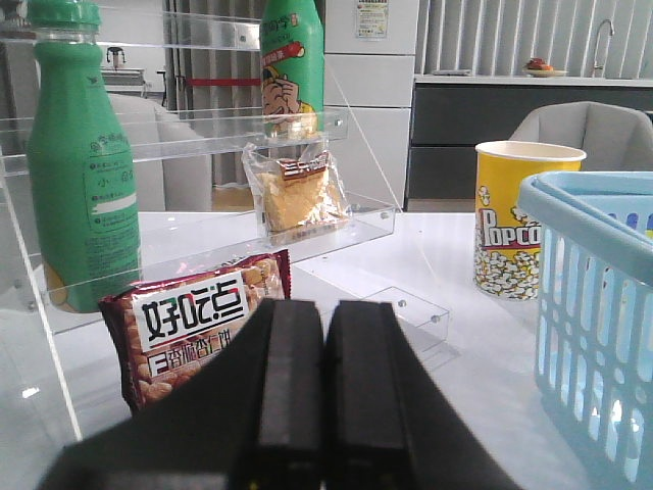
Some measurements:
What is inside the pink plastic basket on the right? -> The basket on the right is light blue, not pink, and only a bit of something yellow can be seen in it.
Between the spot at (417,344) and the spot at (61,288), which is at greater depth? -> The spot at (417,344)
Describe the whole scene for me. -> A dark gripper reaches over a white tabletop with a clear shelf holding bottles and packaged snacks. A printed tub and a plastic basket stand on the right. Behind them are chairs, cabinets and a dark counter.
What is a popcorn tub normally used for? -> It is used to hold popcorn while people eat it.
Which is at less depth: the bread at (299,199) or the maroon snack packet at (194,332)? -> The maroon snack packet
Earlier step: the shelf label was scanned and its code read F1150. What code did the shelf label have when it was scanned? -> F1150
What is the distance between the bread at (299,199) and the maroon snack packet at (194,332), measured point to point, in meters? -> 0.167 metres
